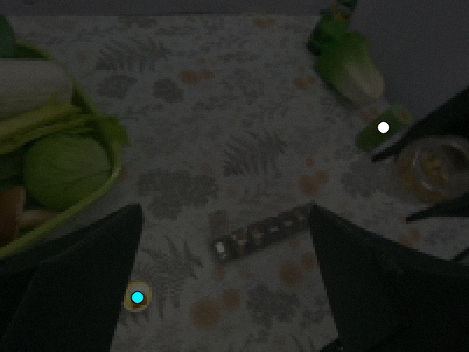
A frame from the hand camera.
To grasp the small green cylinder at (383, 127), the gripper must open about 4.7 cm.
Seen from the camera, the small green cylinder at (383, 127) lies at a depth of 56.6 cm.
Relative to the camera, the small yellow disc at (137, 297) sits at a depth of 35.9 cm.
